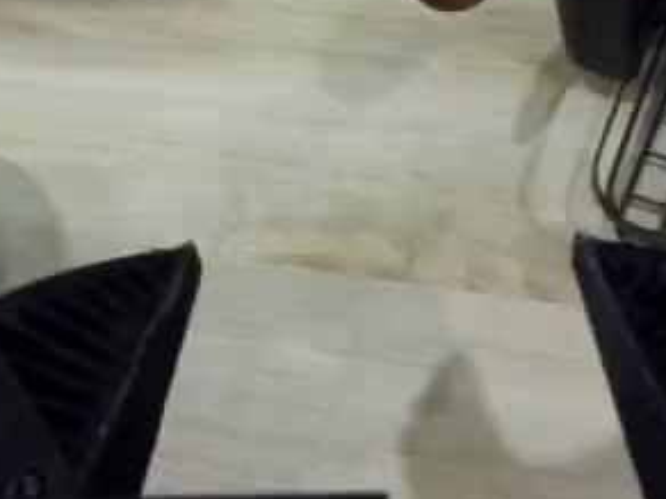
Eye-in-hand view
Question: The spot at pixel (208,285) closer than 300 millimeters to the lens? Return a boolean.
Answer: False

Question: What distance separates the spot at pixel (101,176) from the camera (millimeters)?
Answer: 534 millimeters

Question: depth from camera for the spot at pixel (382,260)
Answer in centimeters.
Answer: 48.0 centimeters

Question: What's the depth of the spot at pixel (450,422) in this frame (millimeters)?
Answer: 448 millimeters

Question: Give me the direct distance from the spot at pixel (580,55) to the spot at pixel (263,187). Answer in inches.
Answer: 7.9 inches

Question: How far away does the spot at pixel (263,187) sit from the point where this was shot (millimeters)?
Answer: 508 millimeters

